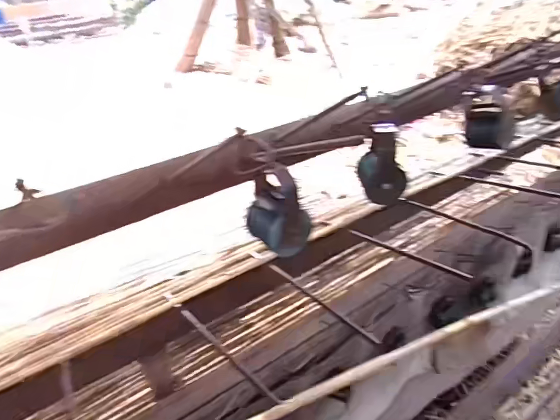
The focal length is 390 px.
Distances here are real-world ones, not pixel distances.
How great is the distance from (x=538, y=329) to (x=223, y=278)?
3.353 ft

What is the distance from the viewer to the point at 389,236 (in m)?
1.121

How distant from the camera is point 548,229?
1.065 meters

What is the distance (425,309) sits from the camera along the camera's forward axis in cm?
83.0

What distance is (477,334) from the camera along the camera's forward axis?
993 mm

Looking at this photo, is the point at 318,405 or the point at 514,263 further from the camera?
the point at 514,263

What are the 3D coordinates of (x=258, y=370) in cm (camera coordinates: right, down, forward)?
(-3.6, 26.2, 63.9)

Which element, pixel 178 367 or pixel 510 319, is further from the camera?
pixel 510 319

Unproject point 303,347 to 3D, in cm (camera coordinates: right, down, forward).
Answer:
(4.0, 23.1, 65.6)

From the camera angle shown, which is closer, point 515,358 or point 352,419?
point 352,419

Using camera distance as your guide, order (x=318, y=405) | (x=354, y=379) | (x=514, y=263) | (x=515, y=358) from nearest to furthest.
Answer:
(x=354, y=379)
(x=318, y=405)
(x=514, y=263)
(x=515, y=358)

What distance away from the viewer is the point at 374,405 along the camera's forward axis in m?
0.825

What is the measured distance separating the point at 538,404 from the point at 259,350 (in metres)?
1.165

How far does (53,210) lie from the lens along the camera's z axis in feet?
1.667

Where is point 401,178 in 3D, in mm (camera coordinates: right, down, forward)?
(122, -31, 391)

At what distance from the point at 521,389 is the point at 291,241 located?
1.457m

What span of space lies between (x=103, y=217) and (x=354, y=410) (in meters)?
0.609

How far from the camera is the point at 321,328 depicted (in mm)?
662

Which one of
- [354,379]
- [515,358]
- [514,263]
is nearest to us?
[354,379]

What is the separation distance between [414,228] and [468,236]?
23.2 cm

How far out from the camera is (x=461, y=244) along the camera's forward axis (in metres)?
0.904

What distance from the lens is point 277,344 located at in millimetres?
651

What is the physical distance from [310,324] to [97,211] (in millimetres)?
379
